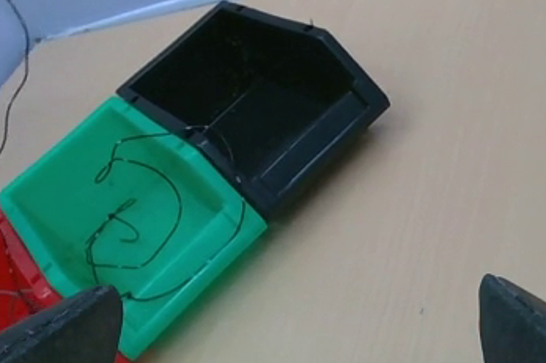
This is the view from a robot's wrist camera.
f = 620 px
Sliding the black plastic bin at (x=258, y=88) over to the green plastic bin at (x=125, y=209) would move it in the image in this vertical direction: down.
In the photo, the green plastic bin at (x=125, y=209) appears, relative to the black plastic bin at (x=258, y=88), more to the left.
